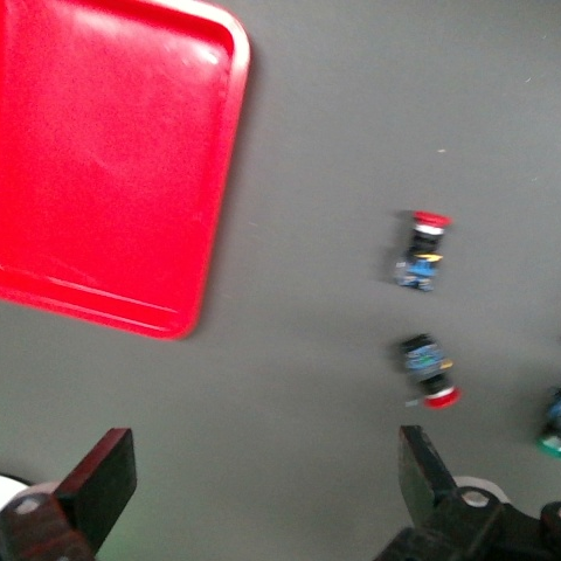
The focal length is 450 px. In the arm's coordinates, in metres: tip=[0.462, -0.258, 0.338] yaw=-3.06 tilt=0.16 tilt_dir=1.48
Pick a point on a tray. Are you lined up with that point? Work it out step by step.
Tray: pixel (99, 105)
Where the gripper would land: (295, 265)
Gap right in the image ≈ -0.196 m
Gap up in the image ≈ 0.171 m
Image right, in the arm's axes = (cos(yaw), sin(yaw)) = (cos(-3.06), sin(-3.06)) = (-0.997, -0.082)
Image up, in the arm's axes = (-sin(yaw), cos(yaw)) = (0.082, -0.997)
Move = gap right · image right + gap up · image up = -0.196 · (-0.997, -0.082) + 0.171 · (0.082, -0.997) = (0.209, -0.154) m
Goal = tip + move = (0.462, -0.258) + (0.209, -0.154) = (0.671, -0.412) m
Length of the move = √(0.209² + (-0.154)²) = 0.260 m
Lined up (within 0.02 m)? 0.260 ≥ 0.02, so no
